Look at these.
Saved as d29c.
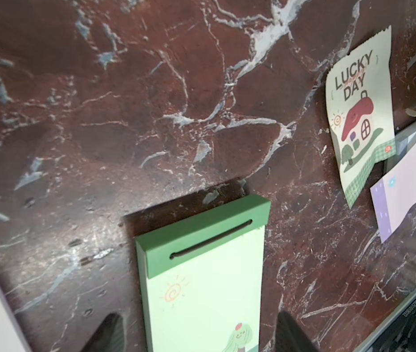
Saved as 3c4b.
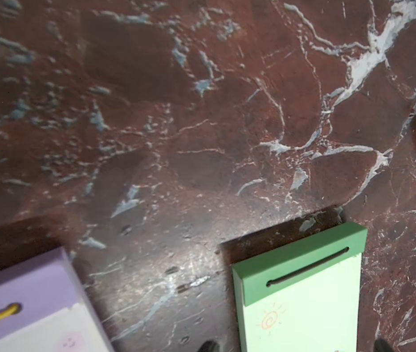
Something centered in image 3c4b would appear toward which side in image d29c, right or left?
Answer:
left
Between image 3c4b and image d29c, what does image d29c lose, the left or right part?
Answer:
left
